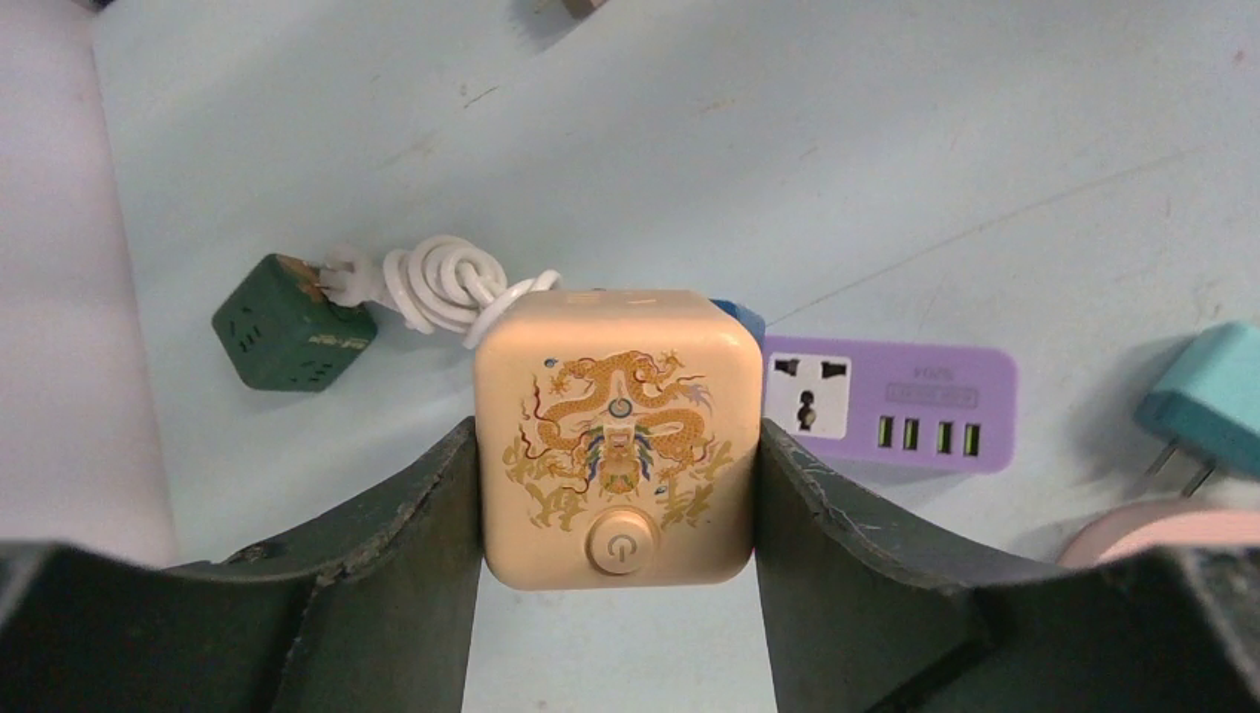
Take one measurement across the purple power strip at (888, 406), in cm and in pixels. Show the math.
Actual size ≈ 4.8 cm
Edge pixels: (885, 463), (892, 344)
Apparent size = √((892 - 885)² + (463 - 344)²) = 119 px
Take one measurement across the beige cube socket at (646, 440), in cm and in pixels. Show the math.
Actual size ≈ 5.4 cm
Edge pixels: (479, 440), (757, 440)
Apparent size = 757 - 479 = 278 px
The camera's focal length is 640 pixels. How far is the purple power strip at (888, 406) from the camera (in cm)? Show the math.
Depth = focal length × actual size / apparent size = 640 × 4.8 / 119 = 25.8 cm
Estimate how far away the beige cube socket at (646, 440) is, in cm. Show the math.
Depth = focal length × actual size / apparent size = 640 × 5.4 / 278 = 12.4 cm
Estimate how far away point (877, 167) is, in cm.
29.3
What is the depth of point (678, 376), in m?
0.122
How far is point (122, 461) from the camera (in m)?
0.427
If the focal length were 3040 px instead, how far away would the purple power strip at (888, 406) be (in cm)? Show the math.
Depth = focal length × actual size / apparent size = 3040 × 4.8 / 119 = 122.6 cm
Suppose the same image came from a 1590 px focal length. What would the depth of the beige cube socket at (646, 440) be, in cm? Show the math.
Depth = focal length × actual size / apparent size = 1590 × 5.4 / 278 = 30.9 cm
